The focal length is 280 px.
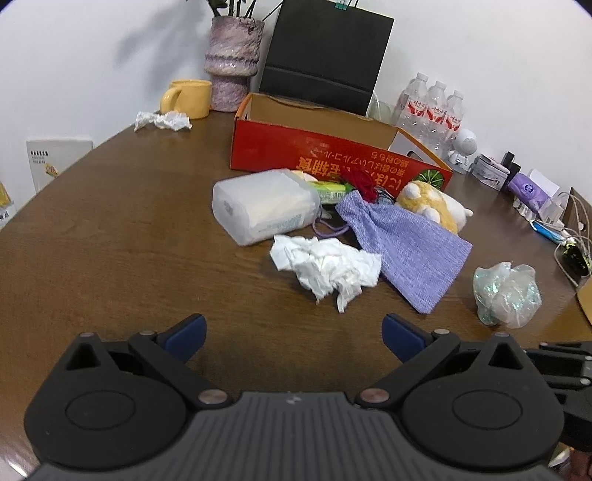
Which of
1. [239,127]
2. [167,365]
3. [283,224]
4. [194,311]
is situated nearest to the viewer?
[167,365]

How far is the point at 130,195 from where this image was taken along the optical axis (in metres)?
0.266

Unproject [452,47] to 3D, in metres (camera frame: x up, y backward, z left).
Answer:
(0.566, -0.527, -0.445)

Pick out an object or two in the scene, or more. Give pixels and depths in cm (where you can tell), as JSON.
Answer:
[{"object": "clear plastic case", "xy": [265, 205]}, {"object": "crumpled white tissue", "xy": [326, 266], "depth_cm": 20.0}, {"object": "purple cloth pouch", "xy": [407, 248], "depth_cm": 25.8}, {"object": "crinkled plastic bag", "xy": [505, 294], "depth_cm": 20.7}, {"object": "vase", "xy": [233, 63], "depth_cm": 50.7}, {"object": "plush toy", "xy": [433, 205], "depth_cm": 28.6}]

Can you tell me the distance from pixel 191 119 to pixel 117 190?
12.37 inches

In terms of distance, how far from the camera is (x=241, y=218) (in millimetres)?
225

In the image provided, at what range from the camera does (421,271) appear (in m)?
0.244

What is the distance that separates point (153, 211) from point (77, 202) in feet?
0.340

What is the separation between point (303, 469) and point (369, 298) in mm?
197

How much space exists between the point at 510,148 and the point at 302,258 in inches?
37.90

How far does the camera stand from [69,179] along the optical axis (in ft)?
0.874

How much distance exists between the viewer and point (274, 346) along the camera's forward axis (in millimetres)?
174

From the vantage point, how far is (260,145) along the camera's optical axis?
32.9 cm

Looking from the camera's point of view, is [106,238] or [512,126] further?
[512,126]

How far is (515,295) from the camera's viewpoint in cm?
20.1

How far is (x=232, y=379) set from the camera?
15.0 cm

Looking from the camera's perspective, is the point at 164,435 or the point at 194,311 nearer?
the point at 164,435

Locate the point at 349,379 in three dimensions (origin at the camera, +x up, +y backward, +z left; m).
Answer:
(-0.086, -0.165, -0.036)
